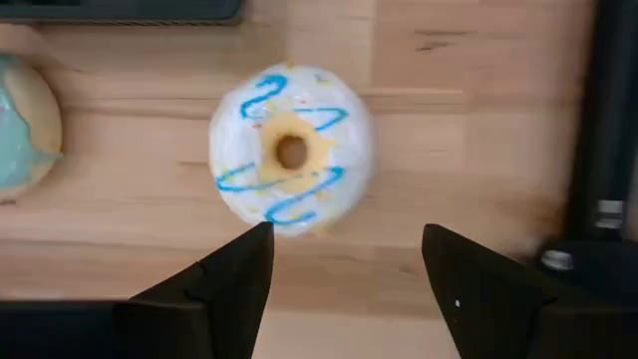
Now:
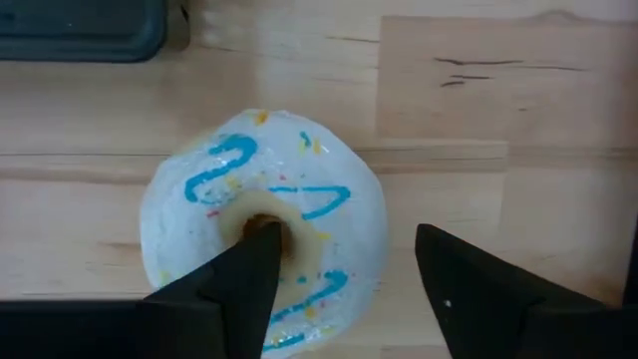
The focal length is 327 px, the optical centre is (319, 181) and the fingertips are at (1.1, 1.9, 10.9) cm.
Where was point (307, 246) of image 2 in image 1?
[317, 150]
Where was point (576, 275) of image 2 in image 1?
[523, 195]
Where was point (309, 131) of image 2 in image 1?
[321, 73]
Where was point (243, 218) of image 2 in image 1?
[277, 131]
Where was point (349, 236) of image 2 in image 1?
[346, 142]
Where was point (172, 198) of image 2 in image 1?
[232, 116]
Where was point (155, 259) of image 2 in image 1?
[218, 156]
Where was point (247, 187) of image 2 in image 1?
[280, 109]
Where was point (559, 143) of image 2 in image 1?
[506, 92]
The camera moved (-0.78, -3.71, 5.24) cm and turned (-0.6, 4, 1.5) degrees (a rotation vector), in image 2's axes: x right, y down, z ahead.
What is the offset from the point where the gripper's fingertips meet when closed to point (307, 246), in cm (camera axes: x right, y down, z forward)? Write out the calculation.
In image 1: (317, 150)
Lens distortion: small
Without the rotation = (317, 150) rotated by (0.6, -4, -1.5) degrees = (293, 147)
Parallax in y = 147 - 246 = -99 px
Pixels from centre = 147 - 181 = -34 px
Depth = (focal length * move down - pixels from centre * move ahead) / parallax = (327 * (-3.71) - (-34) * 5.24) / (-99) = (-1213.17 - (-178.16)) / (-99) = -1035.01 / (-99) = 10.5 cm
Right of the camera = (x - centre x) * depth / focal length = (307 - 319) * 10.5 / 327 = -0.4 cm
Down from the camera = (y - centre y) * depth / focal length = (246 - 181) * 10.5 / 327 = 2.1 cm
Offset = (right, down, depth) - fingertips = (-0.4, 2.1, 10.5) - (1.1, 1.9, 10.9) = (-1.5, 0.2, -0.4) cm
If I closed now, would that point be between the fingertips? yes
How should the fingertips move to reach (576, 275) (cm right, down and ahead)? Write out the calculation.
In image 1: (523, 195)
Lens distortion: small
Without the rotation = (523, 195) rotated by (0.6, -4, -1.5) degrees = (493, 186)
Parallax in y = 186 - 275 = -89 px
Pixels from centre = 186 - 181 = 5 px
Depth = (focal length * move down - pixels from centre * move ahead) / parallax = (327 * (-3.71) - 5 * 5.24) / (-89) = (-1213.17 - 26.2) / (-89) = -1239.37 / (-89) = 13.9 cm
Right of the camera ~ 11.1 cm
Down from the camera ~ 4.1 cm
Offset = (right, down, depth) - fingertips = (11.1, 4.1, 13.9) - (1.1, 1.9, 10.9) = (10.0, 2.2, 3.0) cm
If I closed now, would that point be between the fingertips? no
